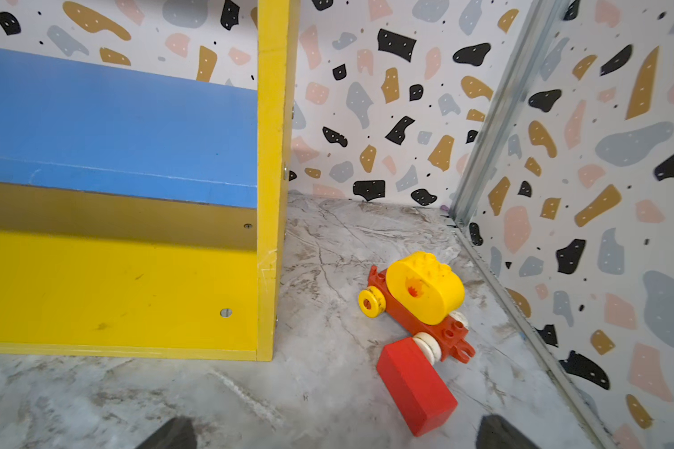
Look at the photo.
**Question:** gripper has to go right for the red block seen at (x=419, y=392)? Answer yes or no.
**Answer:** yes

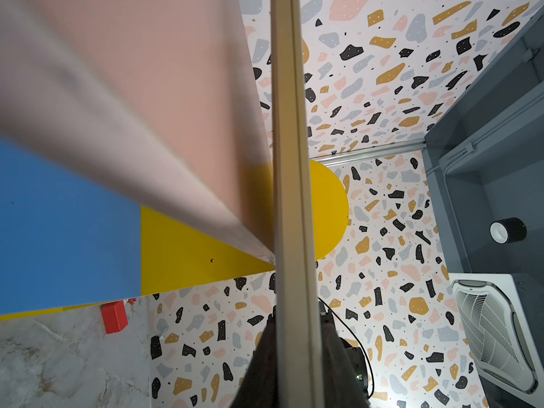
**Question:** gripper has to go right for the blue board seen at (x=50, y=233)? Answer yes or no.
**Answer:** no

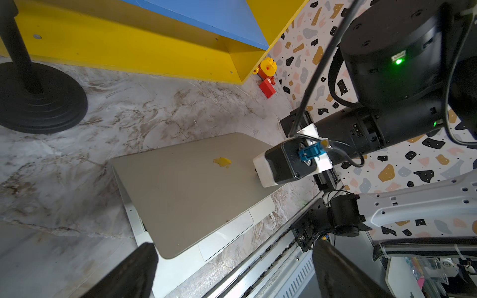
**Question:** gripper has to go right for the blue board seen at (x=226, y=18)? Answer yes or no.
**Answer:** no

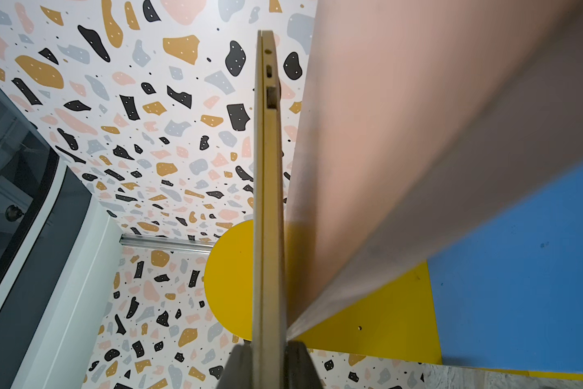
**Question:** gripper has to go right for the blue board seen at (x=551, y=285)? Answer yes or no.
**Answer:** yes

